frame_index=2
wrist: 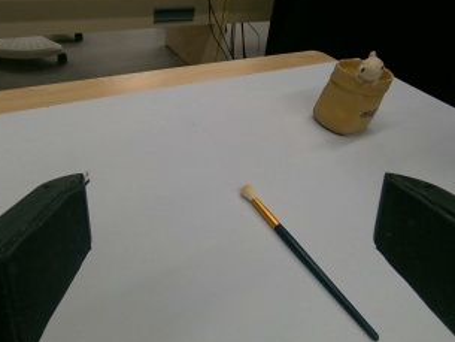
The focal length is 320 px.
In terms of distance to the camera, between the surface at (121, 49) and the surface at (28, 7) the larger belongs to the surface at (121, 49).
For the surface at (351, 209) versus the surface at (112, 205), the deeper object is the surface at (351, 209).
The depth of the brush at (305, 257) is 27.3 cm.
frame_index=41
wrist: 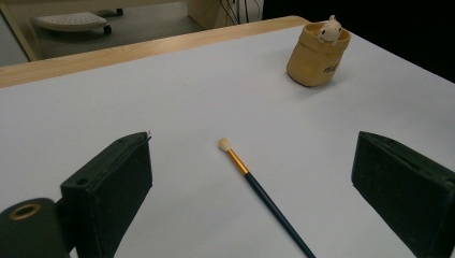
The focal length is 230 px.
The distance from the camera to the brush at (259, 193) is 23.0 cm.
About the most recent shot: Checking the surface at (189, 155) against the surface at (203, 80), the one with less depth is the surface at (189, 155).
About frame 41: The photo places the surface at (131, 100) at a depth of 31.5 cm.
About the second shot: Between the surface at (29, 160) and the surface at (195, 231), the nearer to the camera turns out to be the surface at (195, 231).
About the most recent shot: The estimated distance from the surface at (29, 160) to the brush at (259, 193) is 23.7 cm.
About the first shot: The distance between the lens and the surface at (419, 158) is 43.1 cm.
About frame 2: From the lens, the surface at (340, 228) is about 31.2 cm away.
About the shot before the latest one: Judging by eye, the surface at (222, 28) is 170.8 cm from the camera.
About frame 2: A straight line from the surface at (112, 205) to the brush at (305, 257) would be 17.1 cm long.
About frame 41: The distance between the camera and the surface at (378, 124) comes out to 32.9 cm.
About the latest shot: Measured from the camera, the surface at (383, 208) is 7.9 cm away.
